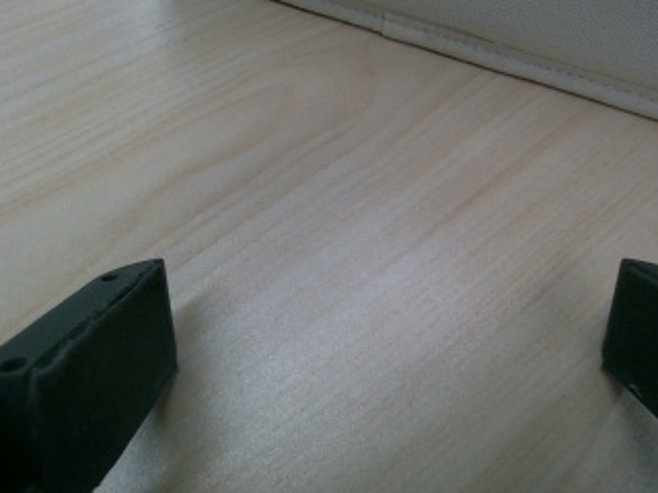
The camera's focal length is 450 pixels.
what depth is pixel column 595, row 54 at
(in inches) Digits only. 4.8
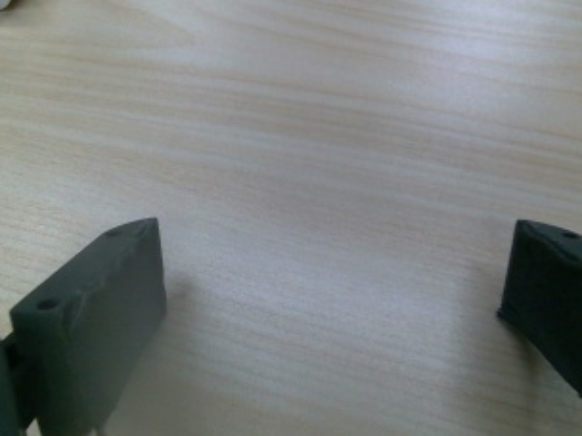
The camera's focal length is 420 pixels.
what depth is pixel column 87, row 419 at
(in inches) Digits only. 2.5
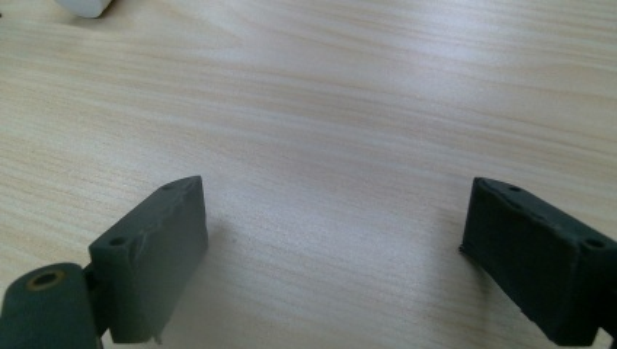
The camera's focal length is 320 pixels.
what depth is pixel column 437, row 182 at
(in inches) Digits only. 4.5
